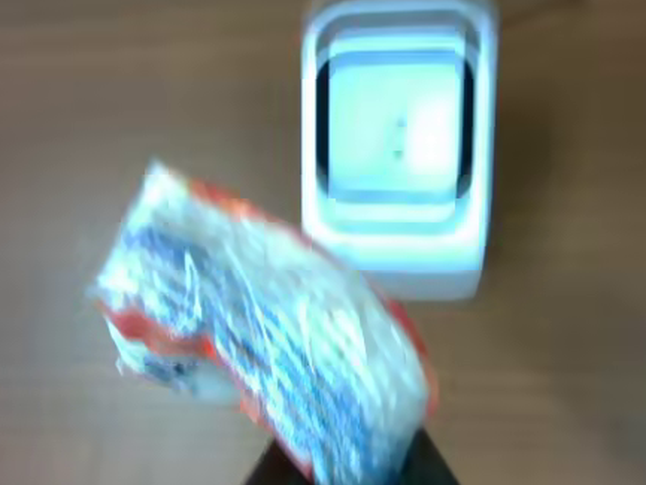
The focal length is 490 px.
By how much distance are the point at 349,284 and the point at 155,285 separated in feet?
0.096

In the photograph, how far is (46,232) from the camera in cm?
33.0

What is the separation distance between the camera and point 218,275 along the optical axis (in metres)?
0.072

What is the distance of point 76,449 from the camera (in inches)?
11.73

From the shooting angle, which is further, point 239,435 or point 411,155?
point 239,435

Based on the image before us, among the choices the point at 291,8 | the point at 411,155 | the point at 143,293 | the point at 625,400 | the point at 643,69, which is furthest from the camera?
the point at 291,8

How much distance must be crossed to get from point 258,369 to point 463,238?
0.592 ft

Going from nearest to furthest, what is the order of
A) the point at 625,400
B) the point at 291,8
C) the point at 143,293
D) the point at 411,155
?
the point at 143,293 < the point at 411,155 < the point at 625,400 < the point at 291,8

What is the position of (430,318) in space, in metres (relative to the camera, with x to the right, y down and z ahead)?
(0.060, 0.042, 0.265)

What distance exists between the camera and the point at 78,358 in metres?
0.308

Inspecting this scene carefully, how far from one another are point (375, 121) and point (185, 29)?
18.6 centimetres

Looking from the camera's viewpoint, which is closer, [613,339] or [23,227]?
[613,339]

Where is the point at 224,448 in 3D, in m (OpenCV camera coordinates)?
(-0.056, 0.118, 0.278)

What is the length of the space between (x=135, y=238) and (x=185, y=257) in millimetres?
11

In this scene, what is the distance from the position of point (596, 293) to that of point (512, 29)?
0.531 feet

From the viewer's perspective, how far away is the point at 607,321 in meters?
0.244

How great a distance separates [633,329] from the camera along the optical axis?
0.241 meters

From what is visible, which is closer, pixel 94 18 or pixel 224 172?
pixel 224 172

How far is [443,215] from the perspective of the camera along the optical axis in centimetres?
21.8

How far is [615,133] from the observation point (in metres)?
0.260

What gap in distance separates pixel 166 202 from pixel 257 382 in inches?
1.33

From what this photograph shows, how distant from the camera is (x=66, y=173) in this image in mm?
335

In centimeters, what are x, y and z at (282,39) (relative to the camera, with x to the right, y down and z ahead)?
(-2.5, -13.0, 31.5)
